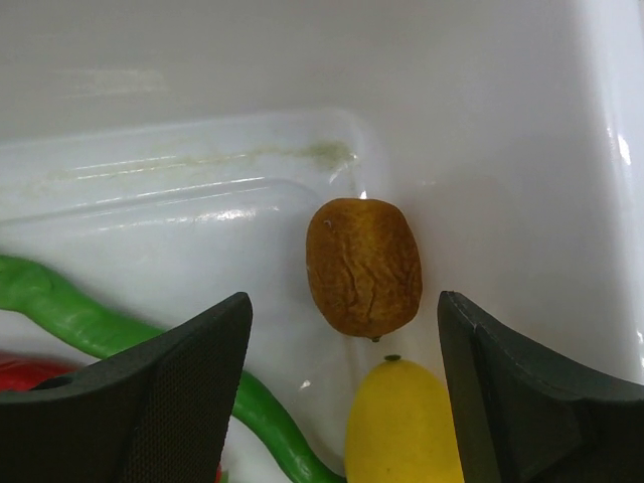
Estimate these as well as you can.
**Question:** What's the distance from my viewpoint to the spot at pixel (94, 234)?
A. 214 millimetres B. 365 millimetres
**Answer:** A.

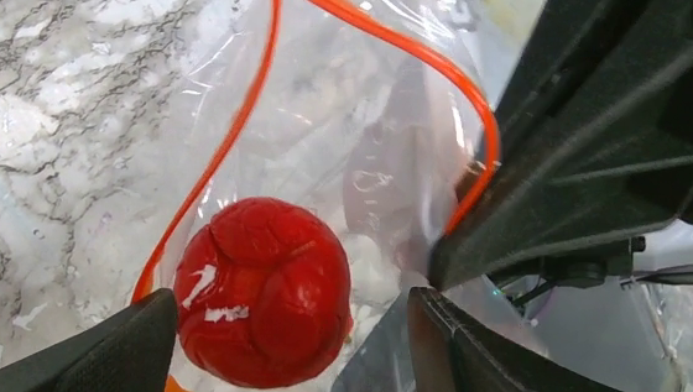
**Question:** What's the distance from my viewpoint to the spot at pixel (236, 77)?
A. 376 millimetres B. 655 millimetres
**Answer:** A.

